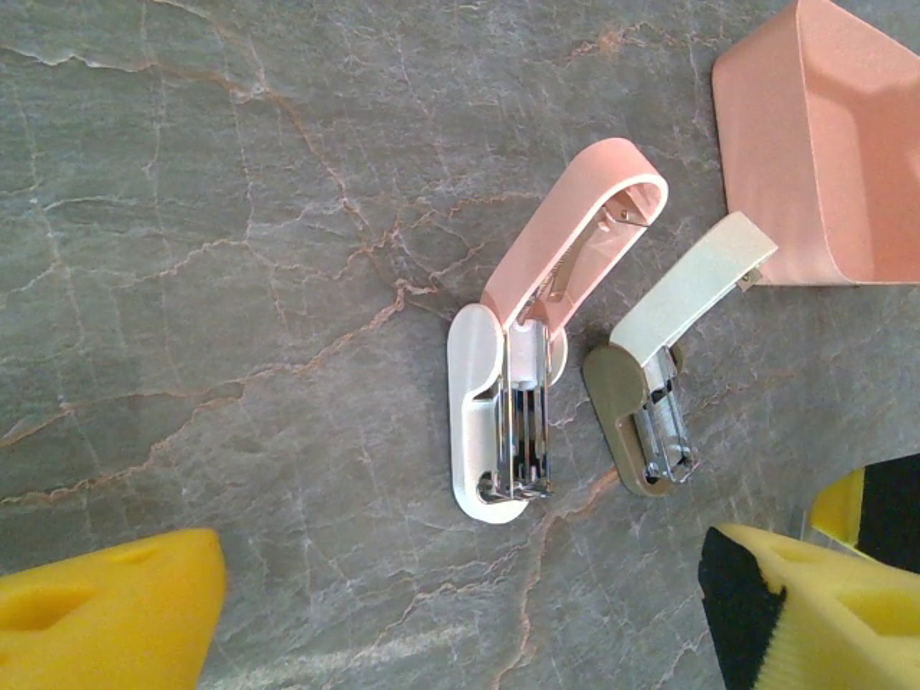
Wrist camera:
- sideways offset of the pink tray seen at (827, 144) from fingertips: 0.223 m to the right
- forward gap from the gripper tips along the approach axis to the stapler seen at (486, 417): 0.074 m
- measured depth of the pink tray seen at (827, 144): 0.342 m
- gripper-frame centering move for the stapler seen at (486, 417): 0.008 m to the right, 0.021 m down
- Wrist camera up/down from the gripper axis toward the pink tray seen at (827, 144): up
